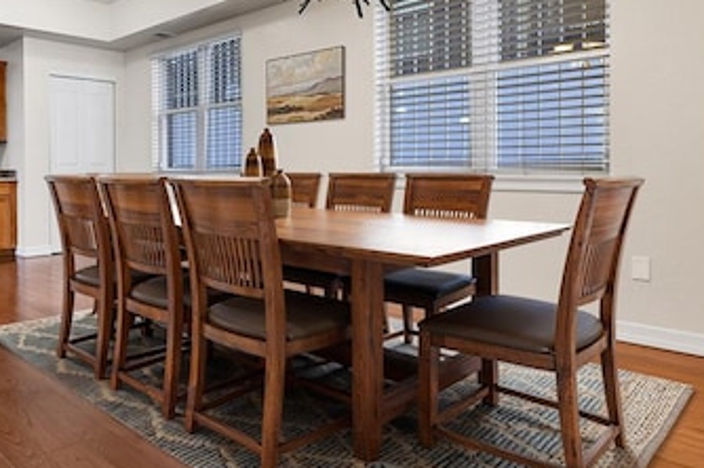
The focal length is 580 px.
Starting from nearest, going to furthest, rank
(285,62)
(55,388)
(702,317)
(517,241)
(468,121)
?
1. (517,241)
2. (55,388)
3. (702,317)
4. (468,121)
5. (285,62)

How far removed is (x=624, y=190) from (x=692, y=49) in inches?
67.4

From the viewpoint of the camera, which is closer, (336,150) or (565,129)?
(565,129)

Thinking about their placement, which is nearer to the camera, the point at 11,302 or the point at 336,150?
the point at 11,302

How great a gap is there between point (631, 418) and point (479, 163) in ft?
6.21

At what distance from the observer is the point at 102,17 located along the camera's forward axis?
5.62m

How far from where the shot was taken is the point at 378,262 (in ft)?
6.05

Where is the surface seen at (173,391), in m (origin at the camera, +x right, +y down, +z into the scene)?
(-0.68, 0.59, 2.17)

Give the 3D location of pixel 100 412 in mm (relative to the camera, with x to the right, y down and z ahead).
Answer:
(-1005, 709, 2229)

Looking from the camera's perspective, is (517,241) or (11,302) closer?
(517,241)

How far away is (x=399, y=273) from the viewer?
275 cm

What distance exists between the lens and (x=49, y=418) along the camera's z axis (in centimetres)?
214

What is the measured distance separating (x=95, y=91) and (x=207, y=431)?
5274mm

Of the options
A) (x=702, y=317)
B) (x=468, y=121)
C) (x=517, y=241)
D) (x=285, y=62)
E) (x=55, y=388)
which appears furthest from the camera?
(x=285, y=62)

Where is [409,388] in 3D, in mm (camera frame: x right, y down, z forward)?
(179, 541, 2235)

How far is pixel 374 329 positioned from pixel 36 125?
517 cm

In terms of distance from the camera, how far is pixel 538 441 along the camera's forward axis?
226 cm

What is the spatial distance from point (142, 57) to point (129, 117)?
0.72 m

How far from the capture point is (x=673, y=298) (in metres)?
3.46

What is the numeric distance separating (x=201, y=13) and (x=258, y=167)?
3.03 m

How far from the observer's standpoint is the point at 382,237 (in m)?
2.03

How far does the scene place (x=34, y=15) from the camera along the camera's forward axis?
5.05 meters

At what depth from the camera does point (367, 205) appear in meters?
3.35
